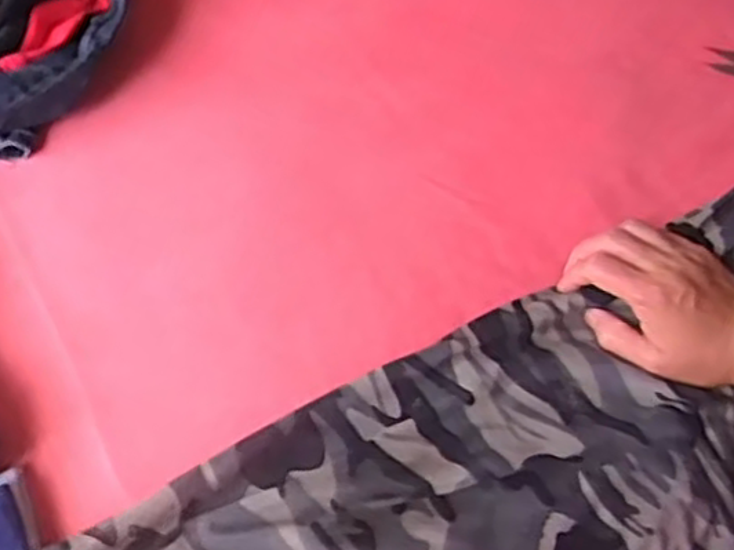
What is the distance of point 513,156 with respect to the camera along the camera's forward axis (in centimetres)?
67.1

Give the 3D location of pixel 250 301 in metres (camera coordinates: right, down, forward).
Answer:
(-0.081, 0.018, 0.627)

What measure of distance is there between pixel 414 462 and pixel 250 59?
362mm

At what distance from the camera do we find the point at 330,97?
706mm

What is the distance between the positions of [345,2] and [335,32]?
0.114 ft

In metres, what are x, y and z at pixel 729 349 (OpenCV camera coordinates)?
(0.230, 0.047, 0.558)

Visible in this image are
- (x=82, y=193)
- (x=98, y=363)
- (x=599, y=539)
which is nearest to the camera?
(x=599, y=539)

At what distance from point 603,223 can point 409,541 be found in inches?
10.66

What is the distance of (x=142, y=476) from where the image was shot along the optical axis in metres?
0.577

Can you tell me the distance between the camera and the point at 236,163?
2.249 feet

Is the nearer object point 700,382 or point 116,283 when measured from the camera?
point 700,382

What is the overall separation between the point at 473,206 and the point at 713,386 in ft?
0.678

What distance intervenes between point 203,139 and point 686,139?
0.373 metres

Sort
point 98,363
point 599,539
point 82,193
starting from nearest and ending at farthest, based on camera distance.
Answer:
point 599,539 → point 98,363 → point 82,193

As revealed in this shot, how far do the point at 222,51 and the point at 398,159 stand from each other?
7.03 inches

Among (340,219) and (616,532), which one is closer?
(616,532)

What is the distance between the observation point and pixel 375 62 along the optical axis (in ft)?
2.384

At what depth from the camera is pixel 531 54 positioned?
72.1cm

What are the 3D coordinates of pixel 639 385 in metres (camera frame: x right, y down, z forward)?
(0.175, 0.071, 0.567)

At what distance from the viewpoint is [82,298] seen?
0.632 m

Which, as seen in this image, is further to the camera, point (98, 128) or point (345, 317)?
point (98, 128)

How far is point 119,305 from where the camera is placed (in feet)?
2.068

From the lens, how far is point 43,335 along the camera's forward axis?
2.032 feet
